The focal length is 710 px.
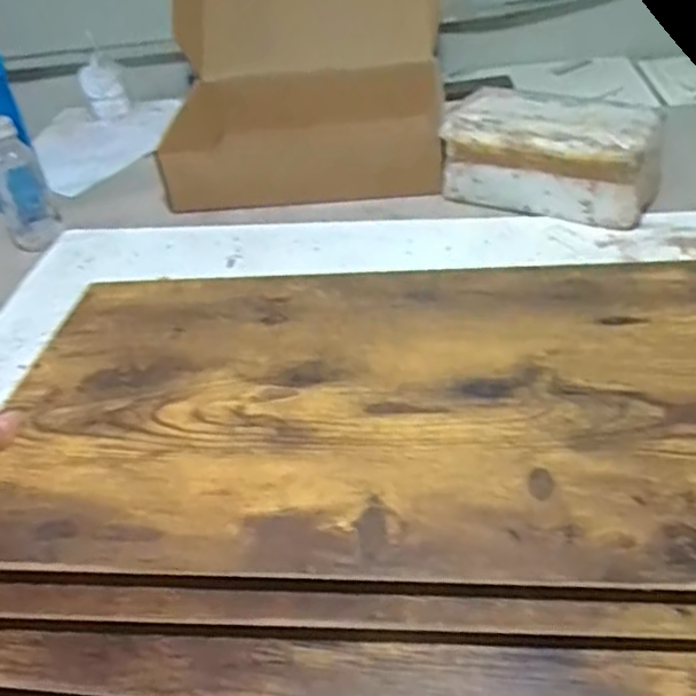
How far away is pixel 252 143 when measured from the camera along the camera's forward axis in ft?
3.47

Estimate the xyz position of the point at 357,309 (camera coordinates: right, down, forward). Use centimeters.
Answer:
(0.7, -2.8, 51.1)

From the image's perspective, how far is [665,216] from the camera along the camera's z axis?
2.599 feet

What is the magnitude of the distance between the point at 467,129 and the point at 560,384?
465 millimetres

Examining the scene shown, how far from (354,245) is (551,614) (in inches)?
21.49

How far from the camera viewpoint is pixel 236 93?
1034 mm

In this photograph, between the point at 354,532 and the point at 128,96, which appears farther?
the point at 128,96

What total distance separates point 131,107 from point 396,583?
114.8cm

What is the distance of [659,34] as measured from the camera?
1.26 metres

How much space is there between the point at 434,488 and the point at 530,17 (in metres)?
1.07

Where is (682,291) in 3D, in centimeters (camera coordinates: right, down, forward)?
(23.0, -3.9, 49.0)

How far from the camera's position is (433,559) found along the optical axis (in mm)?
341

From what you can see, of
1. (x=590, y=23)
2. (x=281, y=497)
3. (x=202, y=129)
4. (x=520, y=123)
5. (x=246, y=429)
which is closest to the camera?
(x=281, y=497)

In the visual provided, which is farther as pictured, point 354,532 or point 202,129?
point 202,129

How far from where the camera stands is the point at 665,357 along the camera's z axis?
1.441 feet

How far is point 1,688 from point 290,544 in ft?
0.51

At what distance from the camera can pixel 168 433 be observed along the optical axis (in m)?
0.43

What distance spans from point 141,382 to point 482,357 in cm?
22.6

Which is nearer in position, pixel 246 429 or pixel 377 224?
pixel 246 429

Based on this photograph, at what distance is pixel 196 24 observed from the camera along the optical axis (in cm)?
102.2

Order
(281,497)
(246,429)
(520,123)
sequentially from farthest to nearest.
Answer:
(520,123), (246,429), (281,497)

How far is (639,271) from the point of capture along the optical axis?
515 mm

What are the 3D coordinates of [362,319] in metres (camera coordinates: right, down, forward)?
(0.010, -0.020, 0.501)
